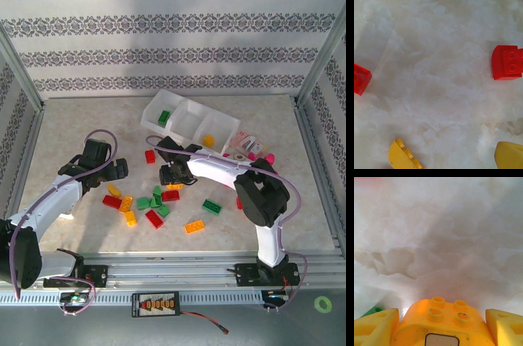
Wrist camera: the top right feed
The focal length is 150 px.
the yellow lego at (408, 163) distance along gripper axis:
4.6 cm
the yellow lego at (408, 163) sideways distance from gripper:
1.2 cm left
